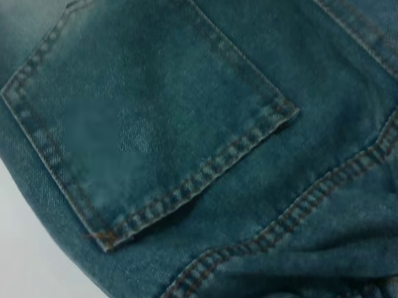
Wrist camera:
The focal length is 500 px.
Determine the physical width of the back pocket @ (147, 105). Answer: 11.5 cm.
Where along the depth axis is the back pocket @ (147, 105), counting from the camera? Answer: 25.8 cm.
